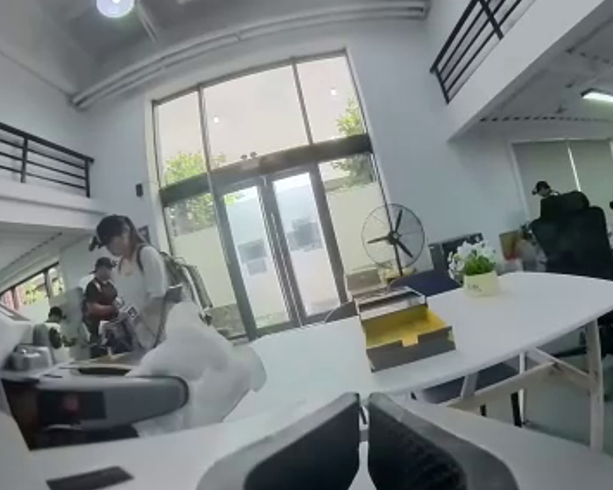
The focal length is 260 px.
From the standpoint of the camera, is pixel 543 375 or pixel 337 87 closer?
pixel 543 375

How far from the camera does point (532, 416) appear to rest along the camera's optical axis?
78.5cm

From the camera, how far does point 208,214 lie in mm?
4227

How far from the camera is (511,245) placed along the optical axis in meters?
3.287

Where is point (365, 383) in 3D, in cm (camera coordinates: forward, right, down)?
(45.0, 10.4, 26.7)

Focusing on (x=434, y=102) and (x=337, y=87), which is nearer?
(x=434, y=102)

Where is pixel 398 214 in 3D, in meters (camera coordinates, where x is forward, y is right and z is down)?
(2.992, 1.081, -0.379)

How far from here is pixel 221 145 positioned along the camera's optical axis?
4265mm

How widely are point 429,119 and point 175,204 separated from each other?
4300mm

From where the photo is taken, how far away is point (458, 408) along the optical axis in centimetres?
63.3

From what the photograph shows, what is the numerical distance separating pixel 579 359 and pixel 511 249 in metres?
2.819

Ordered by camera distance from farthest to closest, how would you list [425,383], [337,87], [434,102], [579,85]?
[337,87], [434,102], [579,85], [425,383]

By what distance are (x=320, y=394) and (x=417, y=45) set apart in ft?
17.631

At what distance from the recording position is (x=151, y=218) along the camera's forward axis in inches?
157.91

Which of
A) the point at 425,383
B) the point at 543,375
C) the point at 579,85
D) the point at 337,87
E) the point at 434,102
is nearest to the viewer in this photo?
the point at 425,383

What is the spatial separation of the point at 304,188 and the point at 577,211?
3486mm

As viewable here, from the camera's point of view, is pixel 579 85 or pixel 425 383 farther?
pixel 579 85

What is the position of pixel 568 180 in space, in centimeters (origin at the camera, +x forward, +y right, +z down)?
(336.5, 485.1, -140.7)

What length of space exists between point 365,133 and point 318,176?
1030mm

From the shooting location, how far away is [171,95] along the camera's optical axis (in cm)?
446.1

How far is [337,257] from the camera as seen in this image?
155.02 inches

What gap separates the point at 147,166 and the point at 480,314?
488.9 centimetres

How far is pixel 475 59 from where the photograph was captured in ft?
8.458
